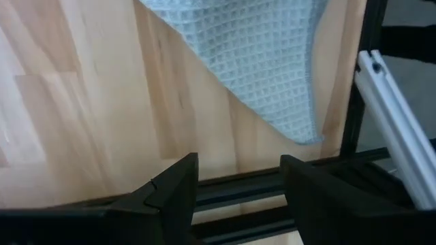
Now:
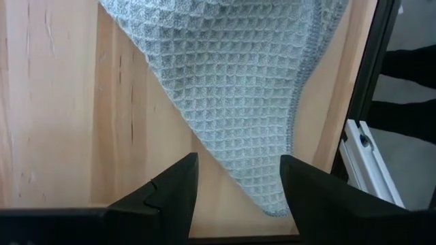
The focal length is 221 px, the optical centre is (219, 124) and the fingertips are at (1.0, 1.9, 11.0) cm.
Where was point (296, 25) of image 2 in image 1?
out of view
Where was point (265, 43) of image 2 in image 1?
[277, 1]
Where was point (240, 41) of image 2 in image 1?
[255, 5]
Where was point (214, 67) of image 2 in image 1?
[238, 31]
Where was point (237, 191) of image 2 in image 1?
[271, 129]
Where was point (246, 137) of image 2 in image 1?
[272, 84]
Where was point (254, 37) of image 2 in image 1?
out of view
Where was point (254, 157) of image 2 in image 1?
[281, 100]
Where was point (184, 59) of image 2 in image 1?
[214, 31]
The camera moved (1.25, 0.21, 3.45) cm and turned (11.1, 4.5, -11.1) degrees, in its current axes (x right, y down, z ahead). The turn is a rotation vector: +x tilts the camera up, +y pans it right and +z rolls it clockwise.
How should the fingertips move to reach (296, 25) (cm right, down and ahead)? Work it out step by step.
Match in image 1: out of view, so can't triangulate
Depth by eye ≈ 12.3 cm
Right of the camera = (x - centre x) · depth / focal length = (296 - 219) · 12.3 / 221 = 4.3 cm
Down from the camera = (y - centre y) · depth / focal length = (25 - 124) · 12.3 / 221 = -5.5 cm
Offset = (right, down, depth) - fingertips = (4.3, -5.5, 12.3) - (1.0, 1.9, 11.0) = (3.3, -7.4, 1.3) cm
Would closing now pinch that exact spot? no
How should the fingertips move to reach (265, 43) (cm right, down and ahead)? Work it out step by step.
Match in image 1: (277, 1)
Lens distortion: small
With the camera's turn undone = (277, 1) rotated by (-11.1, -4.5, 11.1) degrees = (272, 64)
Shift in y = 64 - 43 = 21 px
Pixels from centre = 64 - 124 = -60 px
Depth = (focal length · move down - pixels from centre · move ahead) / shift = (221 · 0.21 - (-60) · 3.45) / 21 = (46.41 - (-207)) / 21 = 253.41 / 21 = 12.1 cm
Right of the camera = (x - centre x) · depth / focal length = (265 - 219) · 12.1 / 221 = 2.5 cm
Down from the camera = (y - centre y) · depth / focal length = (43 - 124) · 12.1 / 221 = -4.4 cm
Offset = (right, down, depth) - fingertips = (2.5, -4.4, 12.1) - (1.0, 1.9, 11.0) = (1.5, -6.3, 1.1) cm
Would closing now pinch that exact spot? no
